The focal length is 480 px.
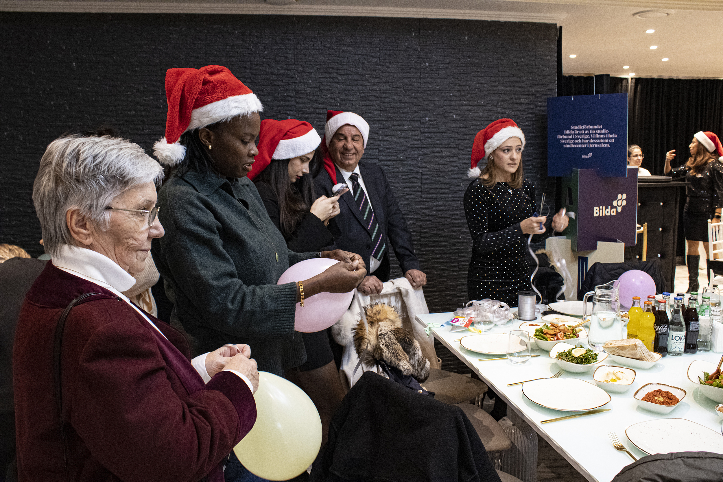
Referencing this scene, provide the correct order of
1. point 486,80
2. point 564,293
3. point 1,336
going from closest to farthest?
1. point 1,336
2. point 564,293
3. point 486,80

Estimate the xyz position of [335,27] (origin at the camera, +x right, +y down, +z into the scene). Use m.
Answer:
(-0.19, -1.54, 3.47)

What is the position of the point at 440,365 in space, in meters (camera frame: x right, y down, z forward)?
(0.43, 0.68, 2.64)

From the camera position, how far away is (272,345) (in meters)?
1.58

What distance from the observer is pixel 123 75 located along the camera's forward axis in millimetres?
3260

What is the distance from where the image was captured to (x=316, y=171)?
9.04 feet

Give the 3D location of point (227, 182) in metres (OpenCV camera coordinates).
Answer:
(-0.42, -0.18, 1.49)

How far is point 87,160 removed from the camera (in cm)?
81

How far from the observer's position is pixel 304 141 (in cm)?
230

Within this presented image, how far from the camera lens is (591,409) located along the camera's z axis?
138 centimetres

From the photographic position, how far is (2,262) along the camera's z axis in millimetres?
1611

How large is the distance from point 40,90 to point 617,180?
3935mm

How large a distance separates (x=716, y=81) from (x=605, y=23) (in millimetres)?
5855

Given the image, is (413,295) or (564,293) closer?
(413,295)

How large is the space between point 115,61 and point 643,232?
507 centimetres

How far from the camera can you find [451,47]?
367 cm

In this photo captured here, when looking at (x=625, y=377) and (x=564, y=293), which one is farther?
(x=564, y=293)

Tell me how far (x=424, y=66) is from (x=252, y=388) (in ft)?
10.4

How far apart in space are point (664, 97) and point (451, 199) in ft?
22.2

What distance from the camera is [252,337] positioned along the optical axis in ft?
4.76

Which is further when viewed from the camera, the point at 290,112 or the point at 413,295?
the point at 290,112

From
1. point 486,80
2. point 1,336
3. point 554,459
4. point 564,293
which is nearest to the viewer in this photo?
point 1,336

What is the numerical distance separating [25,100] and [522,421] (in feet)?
11.7
